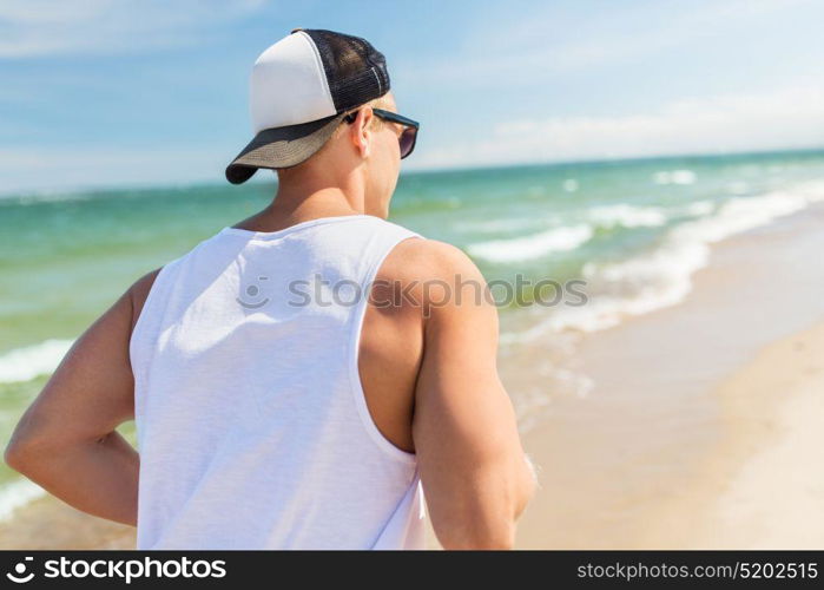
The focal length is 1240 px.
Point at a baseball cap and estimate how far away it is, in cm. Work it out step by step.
Pixel: (305, 96)
Endpoints: (226, 178), (362, 38)
Span in pixels = sqrt((362 - 226)^2 + (178 - 38)^2) = 195 px
Actual span ≈ 25.3 cm
Distance = focal length * actual span / span in pixels = 1240 * 25.3 / 195 = 160.9 cm
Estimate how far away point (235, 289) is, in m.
1.50
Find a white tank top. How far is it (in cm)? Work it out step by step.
Pixel: (267, 397)
Endpoints: (262, 234), (274, 548)
Span in pixels = sqrt((274 - 262)^2 + (548 - 234)^2) = 314 px
Actual span ≈ 37.1 cm
Distance = focal length * actual span / span in pixels = 1240 * 37.1 / 314 = 146.5 cm
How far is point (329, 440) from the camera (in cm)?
142.5
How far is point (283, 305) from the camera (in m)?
1.46
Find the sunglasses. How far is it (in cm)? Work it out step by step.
Pixel: (400, 119)
Endpoints: (350, 112), (416, 139)
Span in pixels = sqrt((416 - 350)^2 + (139 - 112)^2) = 71 px
Actual span ≈ 10.6 cm
Distance = focal length * actual span / span in pixels = 1240 * 10.6 / 71 = 185.1 cm
